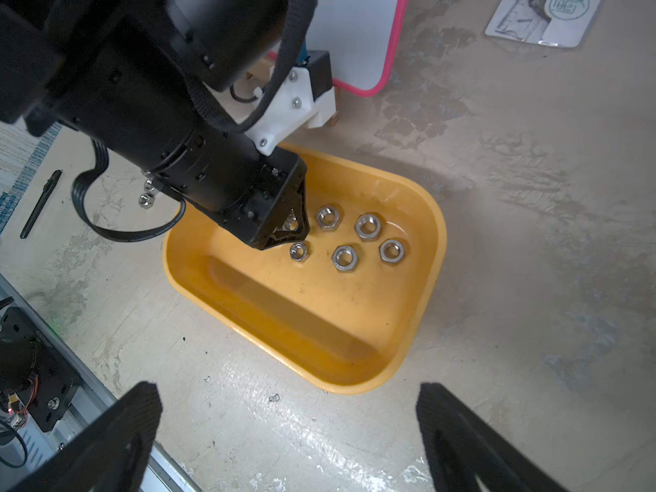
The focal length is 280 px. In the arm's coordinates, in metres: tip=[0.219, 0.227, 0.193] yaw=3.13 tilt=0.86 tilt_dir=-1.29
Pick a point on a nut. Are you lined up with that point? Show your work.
Nut: at (346, 257)
Spot straight below the gripper: (344, 374)
Gap right in the image: about 0.002 m
Gap up in the image: about 0.100 m
Image right, in the arm's axes = (cos(yaw), sin(yaw)) = (cos(3.13), sin(3.13)) = (-1.000, 0.012)
Image up, in the arm's axes = (-sin(yaw), cos(yaw)) = (-0.012, -1.000)
Move = gap right * image right + gap up * image up = 0.002 * (-1.000, 0.012) + 0.100 * (-0.012, -1.000) = (-0.003, -0.100) m
Goal = tip + move = (0.219, 0.227) + (-0.003, -0.100) = (0.216, 0.127) m
Distance to move = sqrt((-0.003)^2 + (-0.100)^2) = 0.100 m
Lined up (within 0.02 m)? 0.100 >= 0.02, so no
